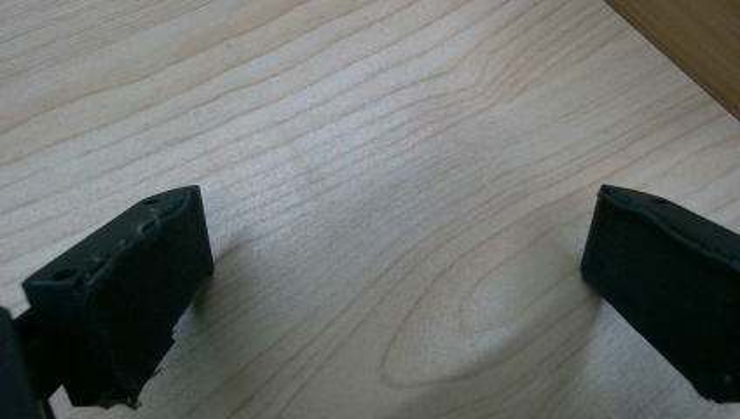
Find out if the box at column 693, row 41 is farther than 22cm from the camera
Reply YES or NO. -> NO
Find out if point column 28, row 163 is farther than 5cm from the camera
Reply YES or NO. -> YES
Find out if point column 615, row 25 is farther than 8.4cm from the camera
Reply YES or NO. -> YES
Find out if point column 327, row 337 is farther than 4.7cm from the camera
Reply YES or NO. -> YES
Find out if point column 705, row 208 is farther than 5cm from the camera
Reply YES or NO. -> YES
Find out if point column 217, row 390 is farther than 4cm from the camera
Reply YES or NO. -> YES
